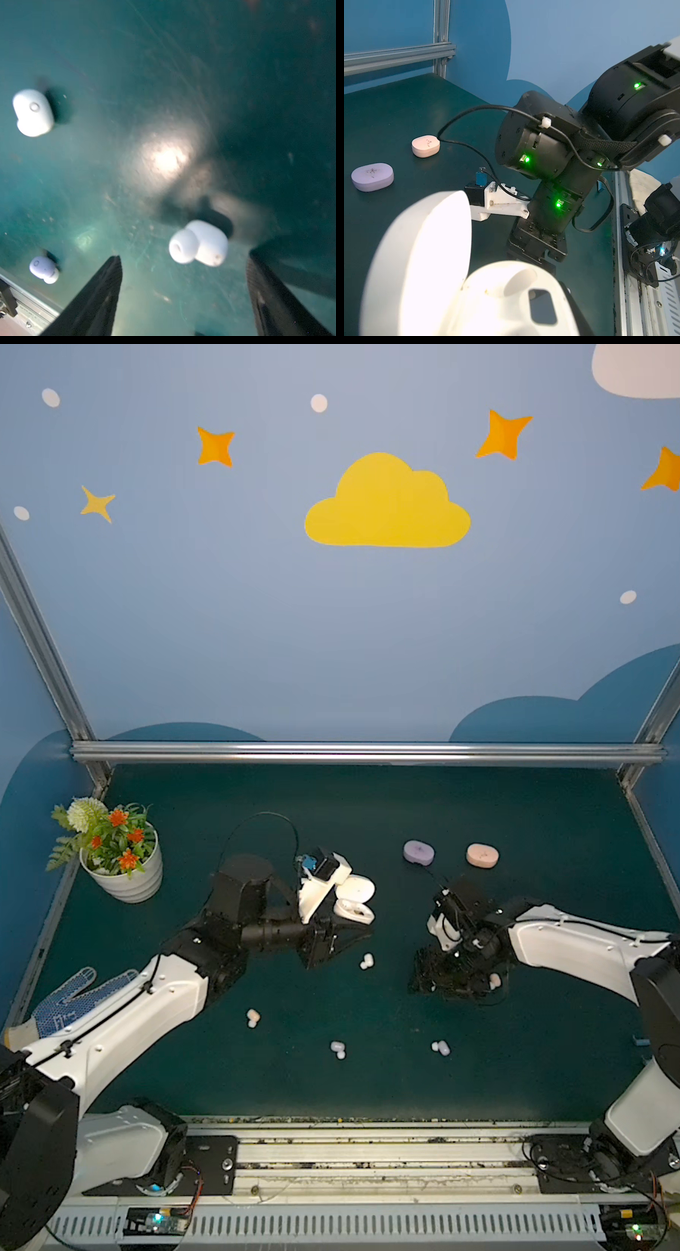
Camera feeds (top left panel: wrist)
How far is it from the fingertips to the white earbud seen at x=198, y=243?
1.7 centimeters
